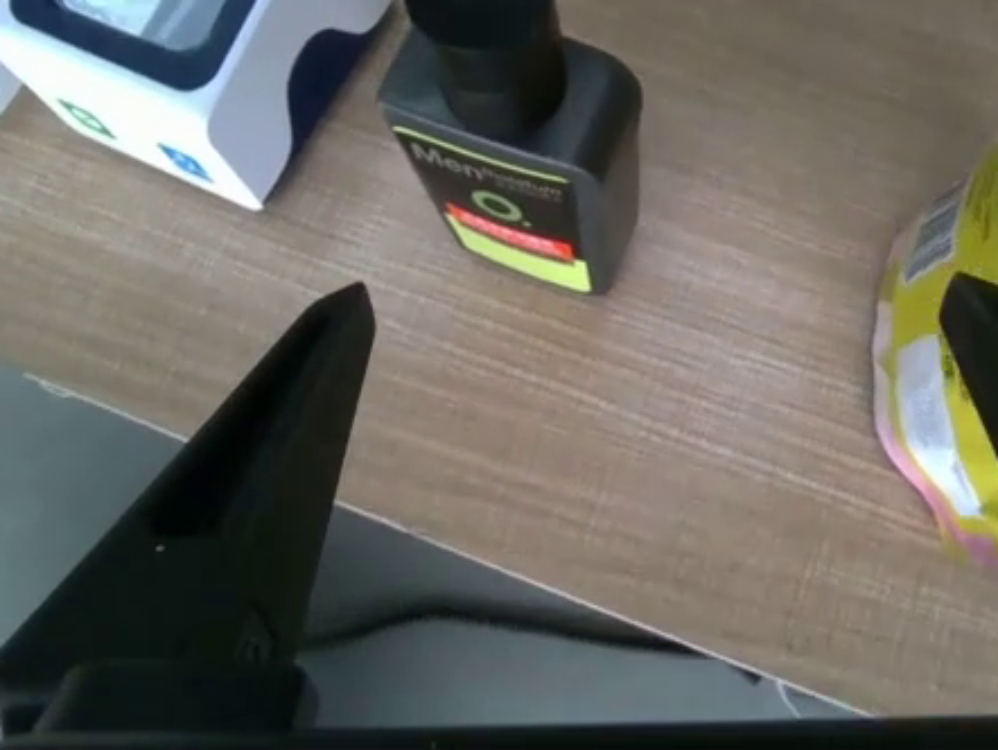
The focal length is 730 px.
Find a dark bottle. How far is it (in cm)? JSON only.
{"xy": [511, 102], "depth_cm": 15.9}
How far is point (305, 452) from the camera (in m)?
0.09
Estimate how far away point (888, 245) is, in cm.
25.5
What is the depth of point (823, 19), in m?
0.28
